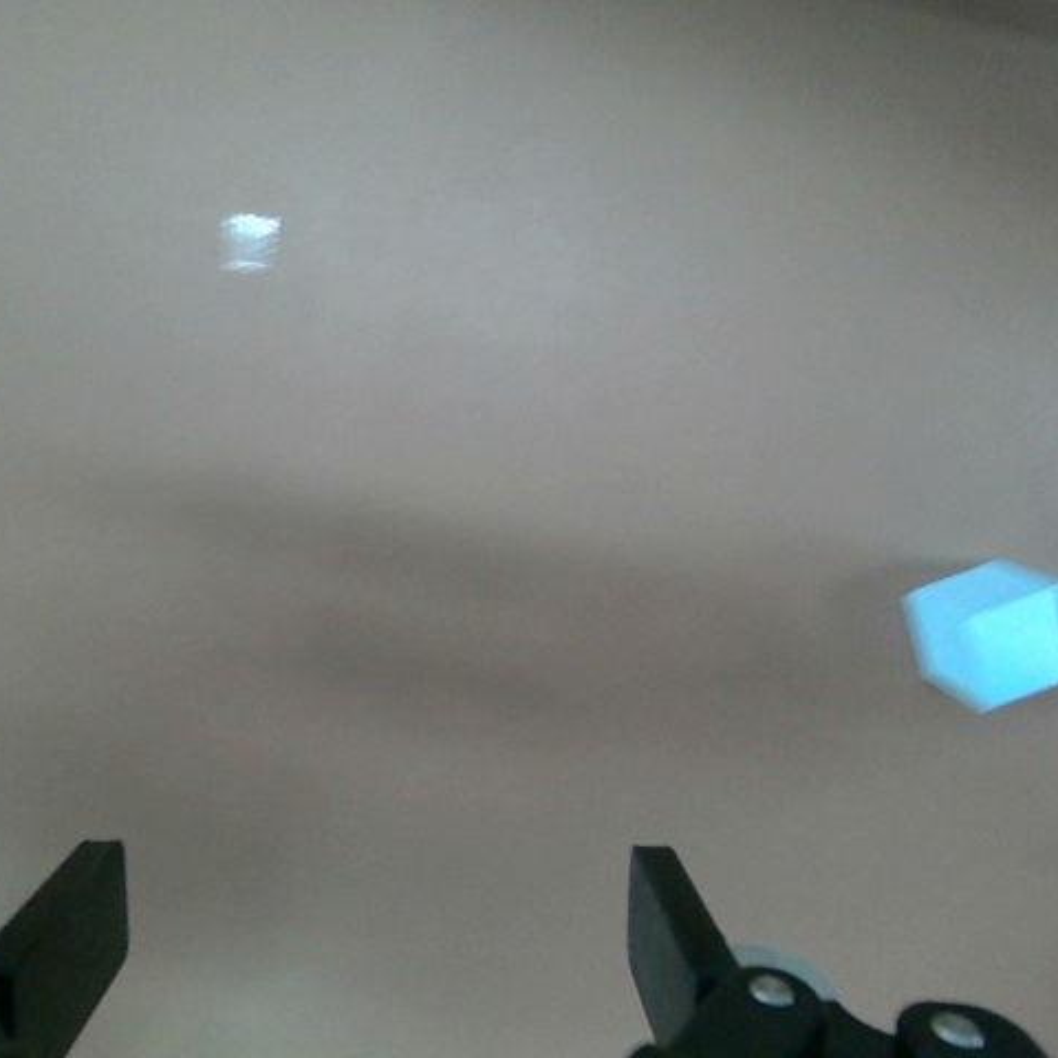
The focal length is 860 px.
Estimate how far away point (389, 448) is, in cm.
52.4
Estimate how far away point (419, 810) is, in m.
0.572
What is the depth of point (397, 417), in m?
0.521
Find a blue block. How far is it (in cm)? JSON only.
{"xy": [992, 629], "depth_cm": 48.6}
